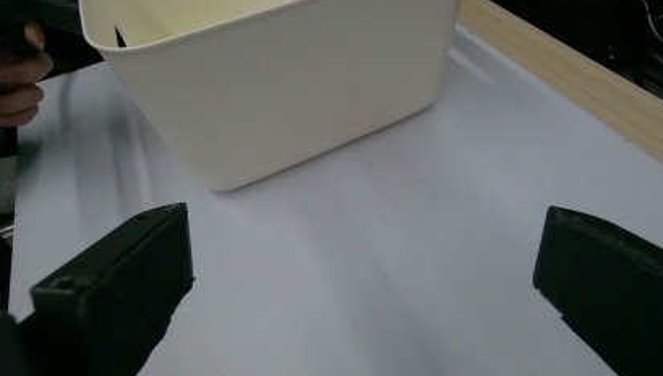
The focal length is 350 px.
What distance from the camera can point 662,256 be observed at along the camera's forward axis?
64 millimetres

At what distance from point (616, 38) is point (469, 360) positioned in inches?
57.21

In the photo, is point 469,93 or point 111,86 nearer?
point 469,93

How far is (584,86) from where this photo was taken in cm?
37.2

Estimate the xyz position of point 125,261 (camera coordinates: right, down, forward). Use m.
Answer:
(-0.037, 0.013, 0.063)

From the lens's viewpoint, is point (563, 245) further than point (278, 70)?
No

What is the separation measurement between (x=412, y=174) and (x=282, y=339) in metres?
0.17

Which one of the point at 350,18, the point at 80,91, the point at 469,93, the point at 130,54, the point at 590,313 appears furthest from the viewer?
the point at 80,91

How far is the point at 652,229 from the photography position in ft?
0.83

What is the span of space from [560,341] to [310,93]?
0.23 metres

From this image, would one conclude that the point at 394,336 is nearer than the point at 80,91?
Yes

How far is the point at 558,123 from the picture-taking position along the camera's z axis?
0.32 meters

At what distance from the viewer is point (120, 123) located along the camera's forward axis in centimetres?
37.1

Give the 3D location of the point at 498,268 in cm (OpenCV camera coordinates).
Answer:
(11.6, 5.6, 24.6)

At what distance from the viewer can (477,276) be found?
0.24 meters

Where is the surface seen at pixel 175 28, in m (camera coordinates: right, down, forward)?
(-0.151, -0.155, 0.339)

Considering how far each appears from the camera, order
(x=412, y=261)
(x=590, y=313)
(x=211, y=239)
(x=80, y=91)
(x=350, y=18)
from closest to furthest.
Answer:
(x=590, y=313), (x=350, y=18), (x=412, y=261), (x=211, y=239), (x=80, y=91)

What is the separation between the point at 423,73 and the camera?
0.957 feet

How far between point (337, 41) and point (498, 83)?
8.21 inches

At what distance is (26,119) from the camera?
31.5 cm

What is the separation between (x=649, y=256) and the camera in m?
0.06

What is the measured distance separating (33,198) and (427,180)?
1.176 feet

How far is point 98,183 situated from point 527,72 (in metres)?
0.44
